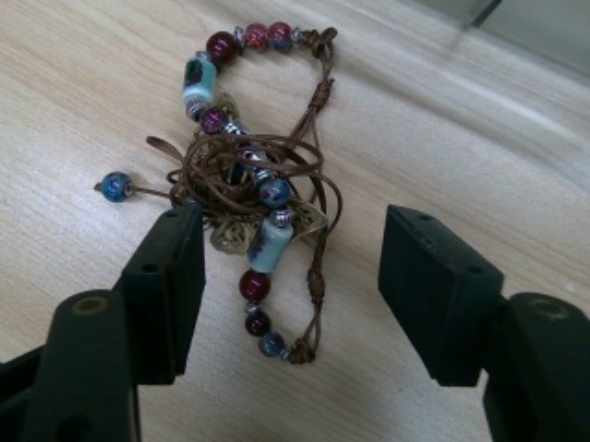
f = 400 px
### What's the depth of the spot at pixel <270, 78> in this frame?
127 millimeters

### What's nearer the camera in this picture, the spot at pixel <489, 304> or the spot at pixel <574, 225>?
the spot at pixel <489, 304>

### How far away from the viewer does the spot at pixel <554, 196> sit?
125 millimeters

### So how far away from us is the spot at pixel <574, 58> in this picture?
123 millimeters

### Find the real distance, not the image one, between the spot at pixel <270, 78> and the spot at pixel <574, 58>.
89 millimeters

### What's the camera depth reading for the spot at pixel <63, 74>?
130 millimeters

